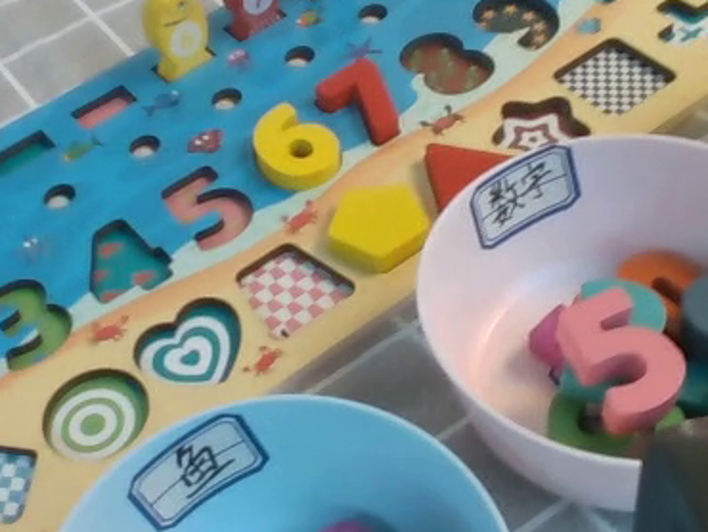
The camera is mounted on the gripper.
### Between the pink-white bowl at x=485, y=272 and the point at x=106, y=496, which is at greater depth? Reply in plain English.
Of the two, the pink-white bowl at x=485, y=272 and the point at x=106, y=496, the farther is the pink-white bowl at x=485, y=272.

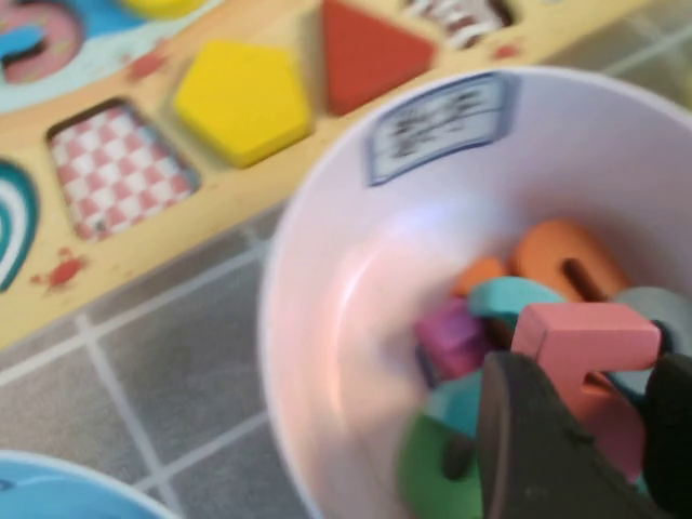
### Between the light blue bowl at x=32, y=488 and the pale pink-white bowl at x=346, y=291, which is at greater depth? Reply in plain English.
Of the two, the light blue bowl at x=32, y=488 and the pale pink-white bowl at x=346, y=291, the farther is the pale pink-white bowl.

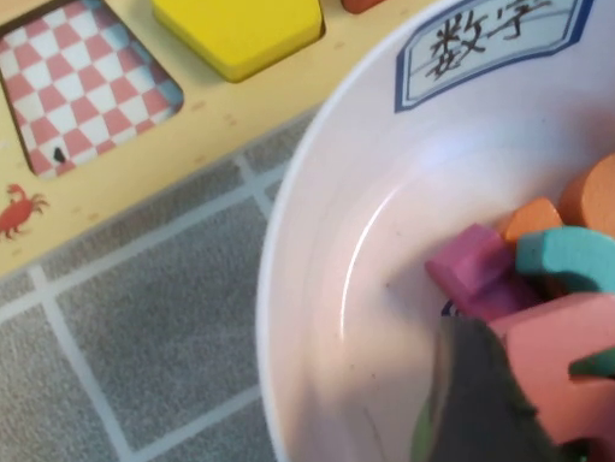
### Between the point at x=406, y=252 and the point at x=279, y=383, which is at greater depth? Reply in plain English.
Of the two, the point at x=406, y=252 and the point at x=279, y=383, the farther is the point at x=406, y=252.

